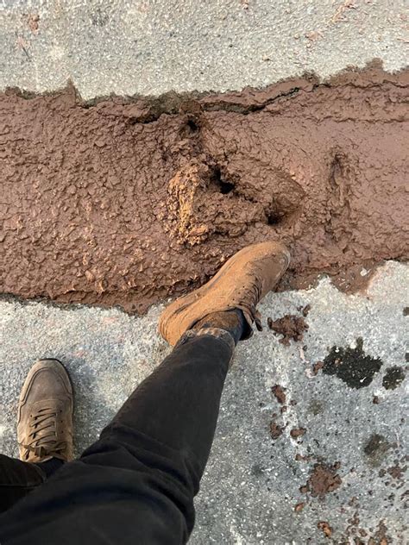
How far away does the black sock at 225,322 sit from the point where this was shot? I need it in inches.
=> 43.2
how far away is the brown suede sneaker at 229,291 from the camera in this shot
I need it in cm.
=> 114.4
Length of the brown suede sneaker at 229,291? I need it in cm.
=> 27.5
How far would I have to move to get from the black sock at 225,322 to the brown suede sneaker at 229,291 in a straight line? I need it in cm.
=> 7.1
